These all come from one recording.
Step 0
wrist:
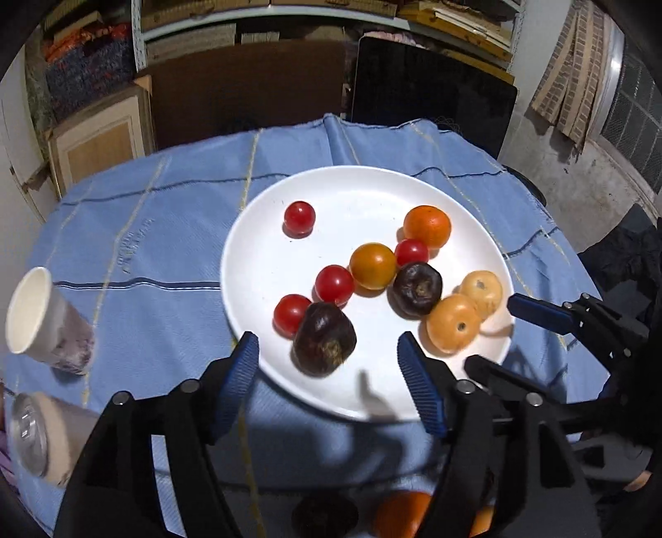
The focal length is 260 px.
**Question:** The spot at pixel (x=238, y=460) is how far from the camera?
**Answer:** Roughly 0.128 metres

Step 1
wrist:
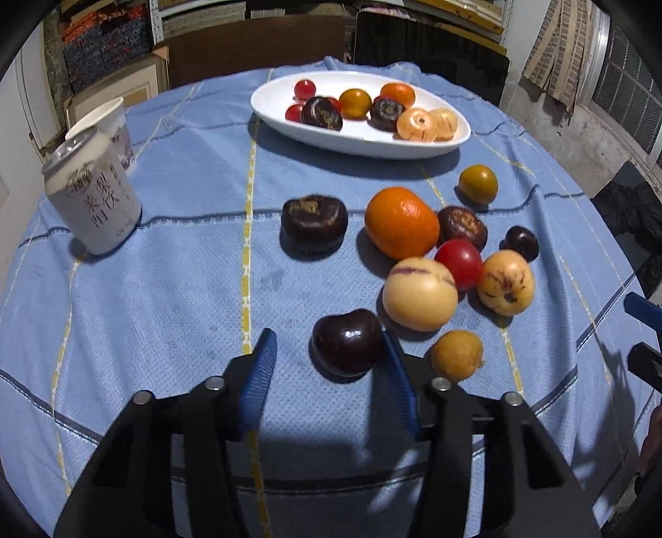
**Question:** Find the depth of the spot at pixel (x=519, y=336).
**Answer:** Roughly 0.133 metres

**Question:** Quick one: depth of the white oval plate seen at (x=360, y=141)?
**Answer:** Roughly 0.176 metres

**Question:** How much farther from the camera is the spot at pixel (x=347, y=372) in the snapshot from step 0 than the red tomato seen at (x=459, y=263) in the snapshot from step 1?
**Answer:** 0.039 metres

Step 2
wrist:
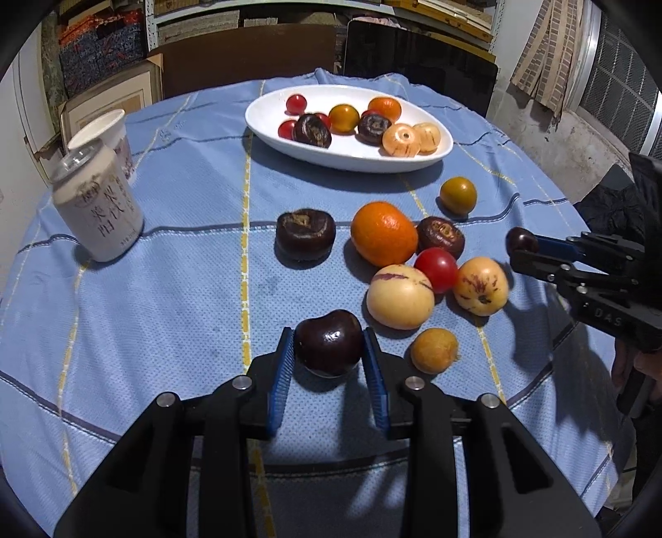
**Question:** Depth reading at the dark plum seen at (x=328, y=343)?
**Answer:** Roughly 0.108 metres

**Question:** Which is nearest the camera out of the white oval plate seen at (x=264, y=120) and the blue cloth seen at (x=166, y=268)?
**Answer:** The blue cloth

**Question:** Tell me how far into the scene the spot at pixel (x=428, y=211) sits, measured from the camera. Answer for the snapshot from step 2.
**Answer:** Roughly 0.221 metres

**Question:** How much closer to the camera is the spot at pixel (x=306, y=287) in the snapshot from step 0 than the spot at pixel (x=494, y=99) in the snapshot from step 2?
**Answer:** 0.920 metres

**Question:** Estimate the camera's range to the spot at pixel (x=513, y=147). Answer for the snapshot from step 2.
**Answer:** Roughly 0.352 metres

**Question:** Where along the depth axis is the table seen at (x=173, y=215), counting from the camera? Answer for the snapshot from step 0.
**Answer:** Roughly 0.254 metres

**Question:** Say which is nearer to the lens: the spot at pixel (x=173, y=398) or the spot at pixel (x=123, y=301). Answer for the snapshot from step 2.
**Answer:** The spot at pixel (x=173, y=398)

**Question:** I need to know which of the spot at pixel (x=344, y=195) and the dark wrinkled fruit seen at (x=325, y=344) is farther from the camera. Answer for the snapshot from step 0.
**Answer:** The spot at pixel (x=344, y=195)

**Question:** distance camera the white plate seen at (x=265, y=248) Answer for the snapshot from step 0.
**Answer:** Roughly 0.220 metres

